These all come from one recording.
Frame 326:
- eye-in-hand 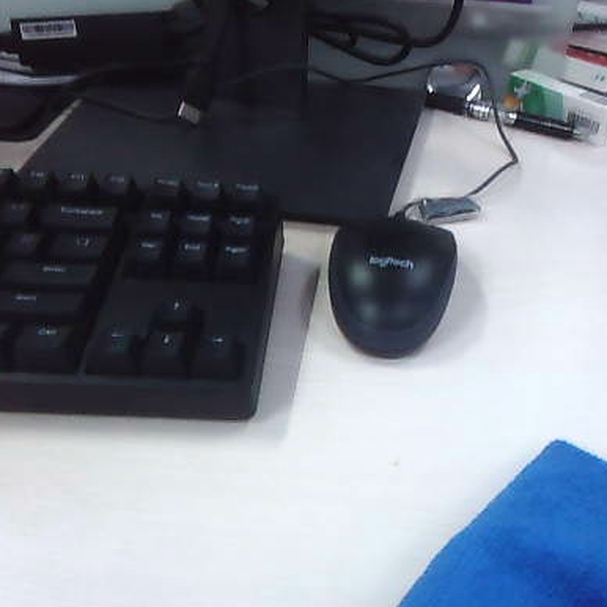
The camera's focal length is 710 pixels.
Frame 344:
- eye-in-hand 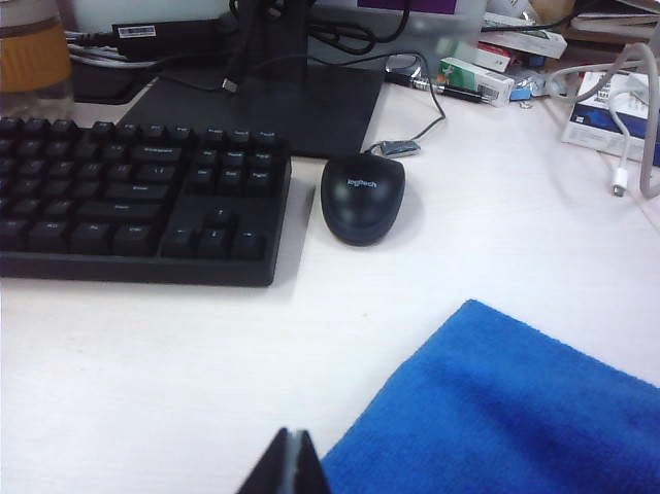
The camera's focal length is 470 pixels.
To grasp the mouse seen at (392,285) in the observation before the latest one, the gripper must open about 0.057 m.
